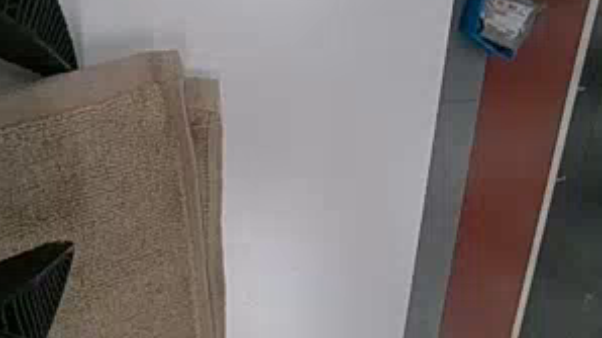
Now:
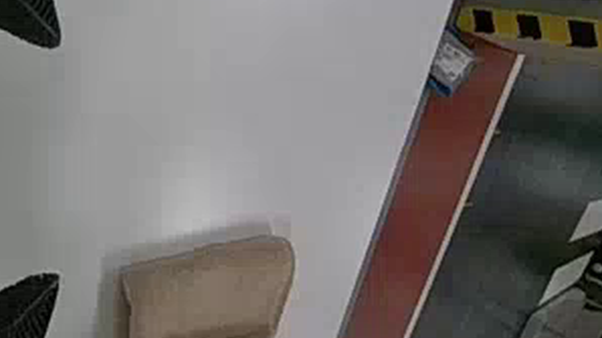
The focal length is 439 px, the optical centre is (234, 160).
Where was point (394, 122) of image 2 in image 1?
[411, 107]
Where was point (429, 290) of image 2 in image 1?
[530, 283]
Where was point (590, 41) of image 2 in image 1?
out of view
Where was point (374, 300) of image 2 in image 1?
[465, 305]
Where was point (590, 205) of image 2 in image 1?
out of view
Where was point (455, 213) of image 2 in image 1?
[546, 191]
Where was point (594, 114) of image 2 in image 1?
out of view
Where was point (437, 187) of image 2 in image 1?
[517, 165]
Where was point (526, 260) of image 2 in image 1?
out of view
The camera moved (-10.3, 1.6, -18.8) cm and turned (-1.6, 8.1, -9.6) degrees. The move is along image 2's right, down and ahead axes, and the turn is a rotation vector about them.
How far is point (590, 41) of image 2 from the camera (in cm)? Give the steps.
Same point in image 1: out of view, so can't triangulate
Depth by eye ~ 167.6 cm
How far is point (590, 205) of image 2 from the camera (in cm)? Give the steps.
Same point in image 1: out of view, so can't triangulate
Depth by eye ~ 547.7 cm
